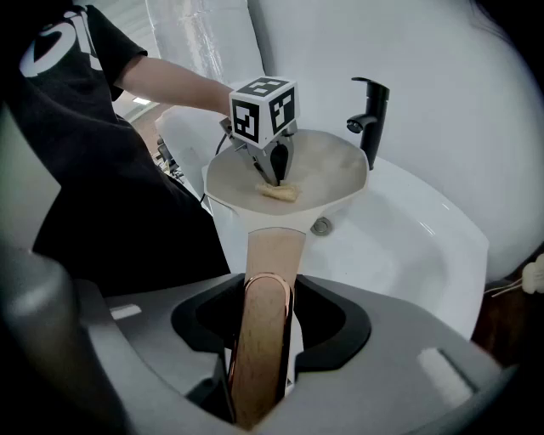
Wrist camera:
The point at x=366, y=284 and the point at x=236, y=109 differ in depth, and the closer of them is the point at x=236, y=109.
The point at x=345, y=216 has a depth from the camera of twenty-eight centimetres.
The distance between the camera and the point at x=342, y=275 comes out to twenty-three centimetres.
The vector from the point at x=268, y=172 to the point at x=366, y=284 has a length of thirty centimetres.
